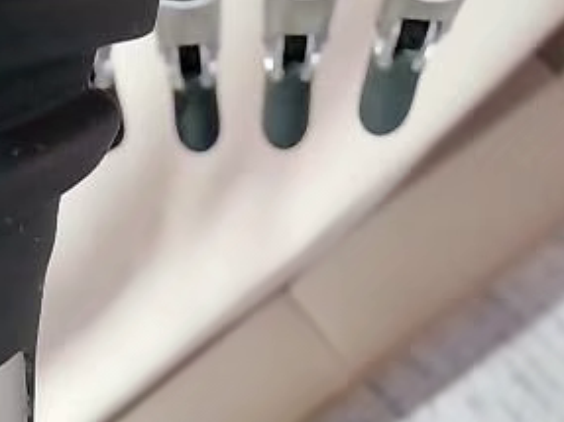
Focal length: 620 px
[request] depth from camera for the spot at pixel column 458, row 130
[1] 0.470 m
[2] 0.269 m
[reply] [1]
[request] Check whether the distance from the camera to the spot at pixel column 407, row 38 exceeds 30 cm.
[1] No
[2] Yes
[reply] [1]
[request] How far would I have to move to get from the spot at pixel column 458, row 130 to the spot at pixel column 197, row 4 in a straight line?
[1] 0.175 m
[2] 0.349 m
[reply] [2]
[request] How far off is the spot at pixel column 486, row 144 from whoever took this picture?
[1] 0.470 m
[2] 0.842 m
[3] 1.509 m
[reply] [1]
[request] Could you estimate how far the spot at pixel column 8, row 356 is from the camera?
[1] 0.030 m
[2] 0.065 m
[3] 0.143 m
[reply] [2]
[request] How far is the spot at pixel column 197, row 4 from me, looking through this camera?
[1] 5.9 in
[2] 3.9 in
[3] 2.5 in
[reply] [1]
